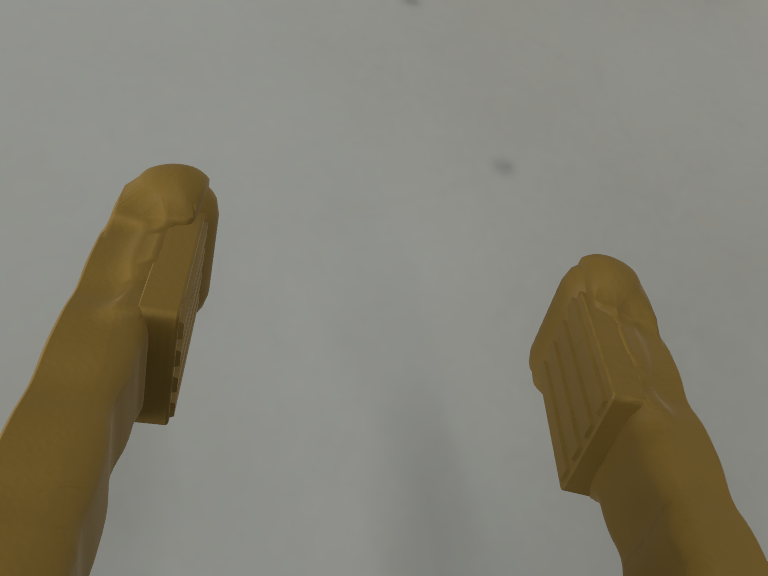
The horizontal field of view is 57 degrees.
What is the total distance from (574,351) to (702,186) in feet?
0.59

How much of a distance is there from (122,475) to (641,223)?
19.2 cm

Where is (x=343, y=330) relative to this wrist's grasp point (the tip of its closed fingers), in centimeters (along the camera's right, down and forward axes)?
(-1.2, 1.4, 7.5)

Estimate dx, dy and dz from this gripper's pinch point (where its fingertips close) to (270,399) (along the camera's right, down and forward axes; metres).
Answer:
(-0.032, 0.033, 0.061)

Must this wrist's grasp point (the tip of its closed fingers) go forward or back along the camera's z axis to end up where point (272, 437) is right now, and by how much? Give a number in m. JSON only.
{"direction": "forward", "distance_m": 0.057}

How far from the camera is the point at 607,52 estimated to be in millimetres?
290

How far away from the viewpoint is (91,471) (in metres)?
0.07

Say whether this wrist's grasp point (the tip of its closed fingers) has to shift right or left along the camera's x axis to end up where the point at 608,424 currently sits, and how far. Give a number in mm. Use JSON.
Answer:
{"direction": "right", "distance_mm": 34}

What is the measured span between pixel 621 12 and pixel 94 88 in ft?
0.71

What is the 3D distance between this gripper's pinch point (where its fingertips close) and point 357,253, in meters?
0.09

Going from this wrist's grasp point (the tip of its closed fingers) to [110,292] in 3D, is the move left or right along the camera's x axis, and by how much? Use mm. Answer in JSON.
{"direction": "left", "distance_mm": 39}

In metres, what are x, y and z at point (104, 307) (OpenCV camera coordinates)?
(-0.037, 0.003, 0.094)

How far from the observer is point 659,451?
0.10 meters

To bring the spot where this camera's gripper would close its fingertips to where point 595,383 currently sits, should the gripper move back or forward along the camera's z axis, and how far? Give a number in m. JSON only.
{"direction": "back", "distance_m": 0.026}

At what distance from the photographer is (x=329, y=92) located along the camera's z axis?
0.25 meters

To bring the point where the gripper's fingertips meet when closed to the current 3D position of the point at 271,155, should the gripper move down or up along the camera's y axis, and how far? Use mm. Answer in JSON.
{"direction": "up", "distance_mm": 43}

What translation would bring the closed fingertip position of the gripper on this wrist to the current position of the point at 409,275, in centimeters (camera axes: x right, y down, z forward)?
(0.8, -0.3, 8.8)

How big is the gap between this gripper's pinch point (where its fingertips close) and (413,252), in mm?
93

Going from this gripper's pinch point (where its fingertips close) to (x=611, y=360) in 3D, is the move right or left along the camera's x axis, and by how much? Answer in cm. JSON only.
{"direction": "right", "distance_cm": 3.6}

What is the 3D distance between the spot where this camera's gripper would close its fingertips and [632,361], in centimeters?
4.8
